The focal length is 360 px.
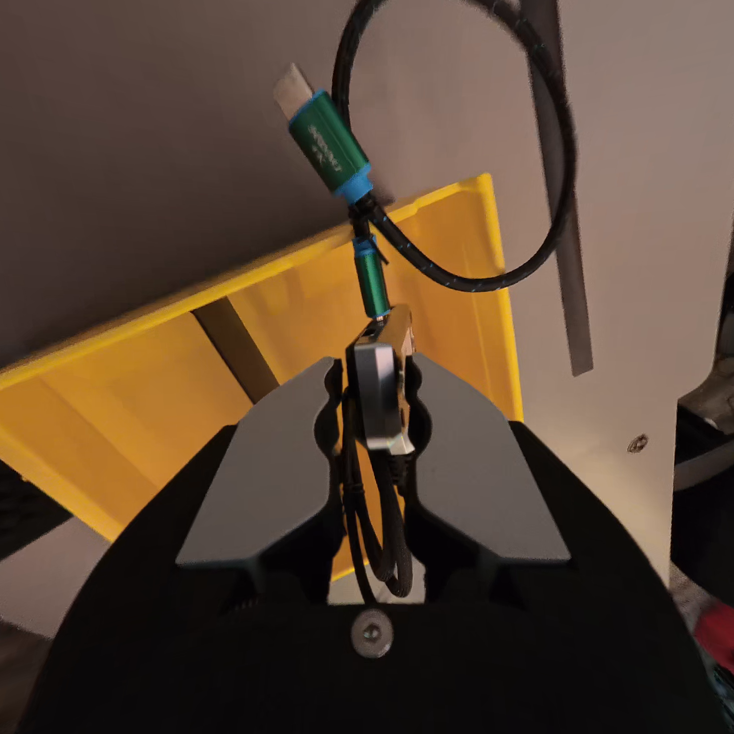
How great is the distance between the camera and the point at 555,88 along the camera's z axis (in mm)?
165

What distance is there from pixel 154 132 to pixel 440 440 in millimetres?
229

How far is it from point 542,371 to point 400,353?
276mm

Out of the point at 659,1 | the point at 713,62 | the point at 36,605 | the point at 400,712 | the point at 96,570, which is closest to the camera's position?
the point at 400,712

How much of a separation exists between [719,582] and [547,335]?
1.122 m

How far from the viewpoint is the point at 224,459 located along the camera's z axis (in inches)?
3.33

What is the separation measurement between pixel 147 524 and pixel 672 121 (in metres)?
0.404

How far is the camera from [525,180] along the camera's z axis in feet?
0.872

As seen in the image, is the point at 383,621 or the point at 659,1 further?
the point at 659,1

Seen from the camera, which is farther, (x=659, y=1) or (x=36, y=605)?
(x=36, y=605)

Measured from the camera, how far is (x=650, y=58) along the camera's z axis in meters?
0.250

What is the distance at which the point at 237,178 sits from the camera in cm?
22.3

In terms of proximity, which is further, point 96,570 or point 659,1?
point 659,1

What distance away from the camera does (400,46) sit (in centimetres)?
21.4

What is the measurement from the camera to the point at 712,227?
0.327 metres

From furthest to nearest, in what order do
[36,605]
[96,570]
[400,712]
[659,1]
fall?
[36,605], [659,1], [96,570], [400,712]

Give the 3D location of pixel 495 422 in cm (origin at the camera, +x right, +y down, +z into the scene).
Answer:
(3.5, 1.5, 9.4)

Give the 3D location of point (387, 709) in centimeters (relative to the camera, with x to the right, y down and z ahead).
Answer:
(0.3, 4.2, 4.1)

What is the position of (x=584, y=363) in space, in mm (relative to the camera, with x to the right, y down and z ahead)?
(227, -2, 365)

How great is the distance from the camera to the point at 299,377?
4.57 inches

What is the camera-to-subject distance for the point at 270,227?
0.239 meters

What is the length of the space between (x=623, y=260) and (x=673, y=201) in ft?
0.188

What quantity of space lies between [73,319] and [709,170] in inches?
19.53
